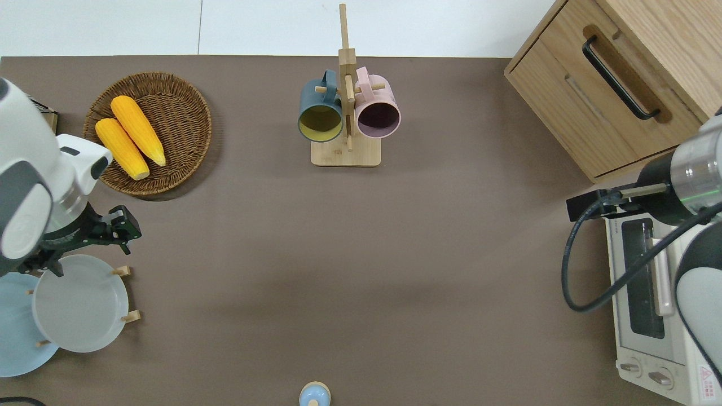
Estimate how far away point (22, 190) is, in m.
0.33
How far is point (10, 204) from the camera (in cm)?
32.3
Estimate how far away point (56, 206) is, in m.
0.42
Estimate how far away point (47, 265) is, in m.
0.54
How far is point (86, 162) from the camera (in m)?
0.46
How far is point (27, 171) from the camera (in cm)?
34.5
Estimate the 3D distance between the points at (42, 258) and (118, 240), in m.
0.09
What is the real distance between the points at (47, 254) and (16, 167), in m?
0.25
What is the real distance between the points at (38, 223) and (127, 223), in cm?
19.2
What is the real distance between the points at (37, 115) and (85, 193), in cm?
12.0
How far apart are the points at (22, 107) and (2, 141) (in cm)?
3.6
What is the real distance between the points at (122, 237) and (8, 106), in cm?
28.6
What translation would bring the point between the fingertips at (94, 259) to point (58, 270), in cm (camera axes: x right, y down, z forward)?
-3.0, 1.2, -3.2
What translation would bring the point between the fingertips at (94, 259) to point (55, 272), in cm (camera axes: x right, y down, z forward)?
-2.9, 1.3, -3.9
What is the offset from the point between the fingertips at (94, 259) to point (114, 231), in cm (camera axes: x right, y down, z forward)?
4.3, -4.5, -2.1
